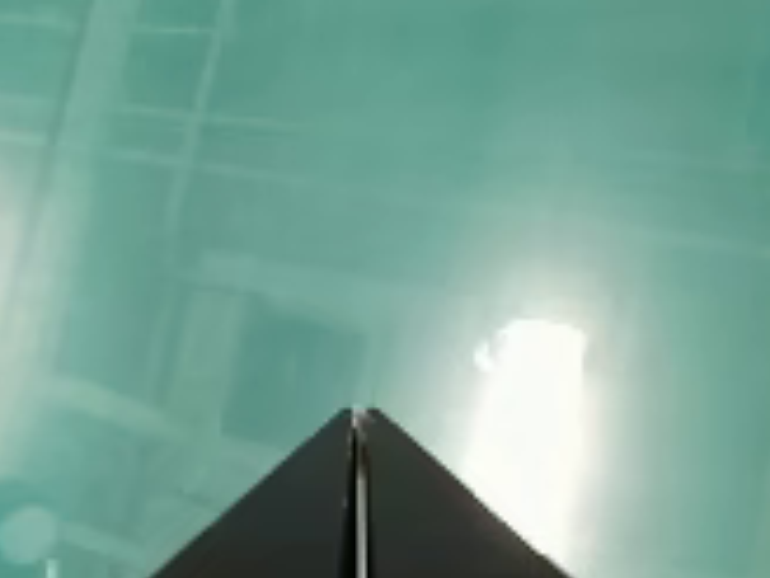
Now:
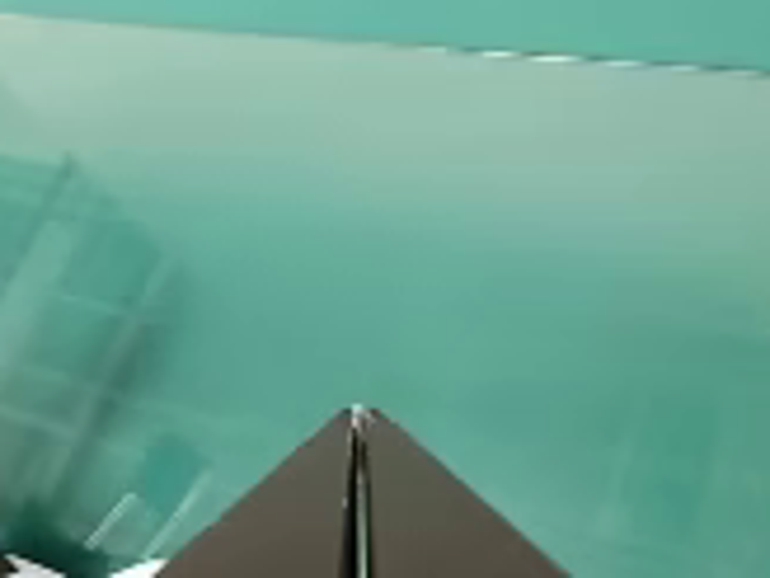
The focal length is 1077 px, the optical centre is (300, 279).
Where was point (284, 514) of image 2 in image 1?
on the gripper
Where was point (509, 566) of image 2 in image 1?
on the gripper
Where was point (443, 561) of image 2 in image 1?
on the gripper
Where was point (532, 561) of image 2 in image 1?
on the gripper
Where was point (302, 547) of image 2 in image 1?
on the gripper
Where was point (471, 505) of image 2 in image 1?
on the gripper
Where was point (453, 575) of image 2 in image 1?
on the gripper
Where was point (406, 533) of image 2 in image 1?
on the gripper
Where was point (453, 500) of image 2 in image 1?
on the gripper
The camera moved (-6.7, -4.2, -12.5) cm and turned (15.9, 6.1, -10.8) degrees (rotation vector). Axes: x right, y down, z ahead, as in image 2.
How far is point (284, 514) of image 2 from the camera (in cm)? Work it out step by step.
Match in image 1: it moves with the camera, so can't triangulate
Depth ≈ 12.8 cm
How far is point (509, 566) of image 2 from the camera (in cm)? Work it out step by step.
Match in image 1: it moves with the camera, so can't triangulate
Depth ≈ 11.6 cm
